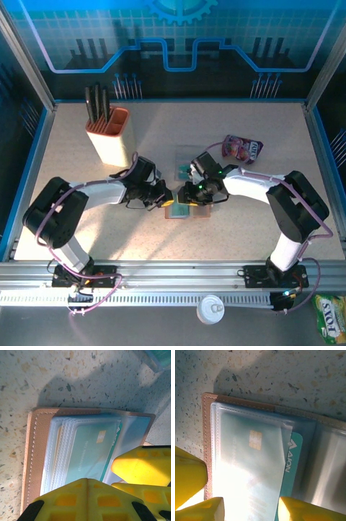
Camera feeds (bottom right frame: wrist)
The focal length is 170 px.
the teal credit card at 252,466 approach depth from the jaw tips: 2.1 cm.
